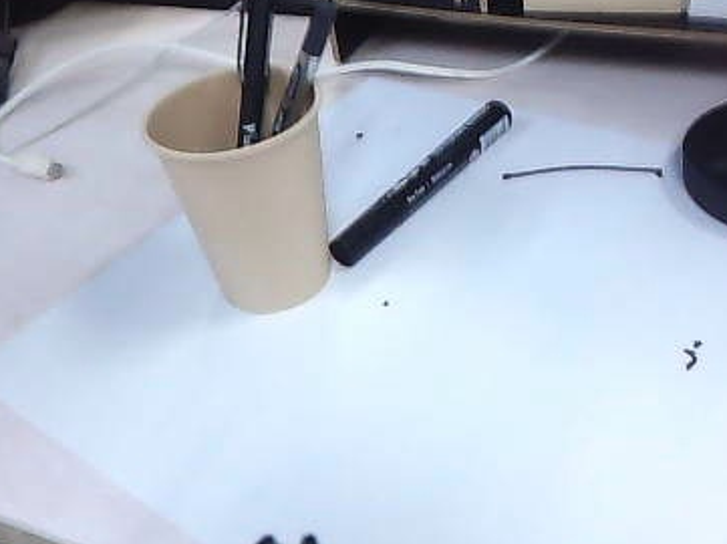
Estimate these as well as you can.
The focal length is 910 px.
Estimate the camera's range to the thick black marker at (x=417, y=184). Roughly is fine.
Approx. 46cm
How far is the thick black marker at (x=417, y=184) to pixel (x=121, y=520)? Roughly is fine.
Approx. 21cm
Camera-wise, the cup at (x=244, y=198) or pixel (x=35, y=234), which is closer?
The cup at (x=244, y=198)
camera to pixel (x=91, y=329) longer than camera to pixel (x=401, y=123)? Yes or no?
No
Tell me by how much pixel (x=115, y=309) is farther from the camera than pixel (x=121, y=520). Roughly is fine.
Approx. 9cm
How far does the camera sit from pixel (x=222, y=256)? Roughly is fine.
Approx. 40cm
Work out how far pixel (x=488, y=317) is from the camera's viewpoint. Roughly is fine.
Approx. 39cm
